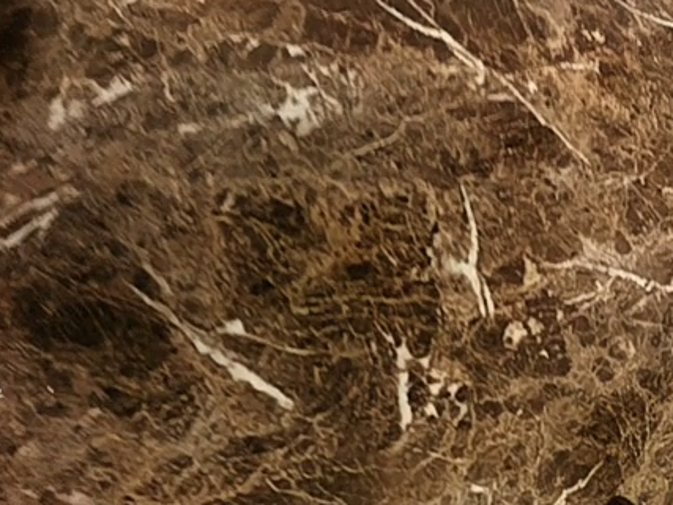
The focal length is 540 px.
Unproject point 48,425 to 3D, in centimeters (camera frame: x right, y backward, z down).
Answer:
(-11.7, -19.0, 6.9)

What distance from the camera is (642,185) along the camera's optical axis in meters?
0.34

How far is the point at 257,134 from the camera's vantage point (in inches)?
9.88

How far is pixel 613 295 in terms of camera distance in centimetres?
30.1

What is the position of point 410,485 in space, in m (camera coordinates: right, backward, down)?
(0.034, -0.232, 0.107)

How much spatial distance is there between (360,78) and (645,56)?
279 mm

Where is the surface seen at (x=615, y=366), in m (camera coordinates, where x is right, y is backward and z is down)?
(0.167, -0.289, 0.069)

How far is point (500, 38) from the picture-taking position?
1.061 ft

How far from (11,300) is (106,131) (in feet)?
0.28

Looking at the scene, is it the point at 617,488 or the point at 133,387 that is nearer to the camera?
the point at 133,387

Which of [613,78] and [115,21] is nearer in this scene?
[115,21]

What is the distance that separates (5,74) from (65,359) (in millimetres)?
137

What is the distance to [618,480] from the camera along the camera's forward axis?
271mm

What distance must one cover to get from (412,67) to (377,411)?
7.31 inches

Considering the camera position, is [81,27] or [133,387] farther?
[81,27]

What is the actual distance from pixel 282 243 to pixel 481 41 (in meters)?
0.19

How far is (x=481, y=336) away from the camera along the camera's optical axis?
10.38 inches

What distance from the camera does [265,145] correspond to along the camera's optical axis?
0.25 metres

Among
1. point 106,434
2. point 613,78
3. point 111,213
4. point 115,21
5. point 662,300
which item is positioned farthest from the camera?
point 613,78

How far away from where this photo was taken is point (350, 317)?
243mm

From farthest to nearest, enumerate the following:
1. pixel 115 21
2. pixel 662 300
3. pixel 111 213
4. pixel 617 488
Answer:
1. pixel 662 300
2. pixel 617 488
3. pixel 115 21
4. pixel 111 213

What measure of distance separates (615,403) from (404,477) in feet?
0.47

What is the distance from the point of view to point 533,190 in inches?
11.75
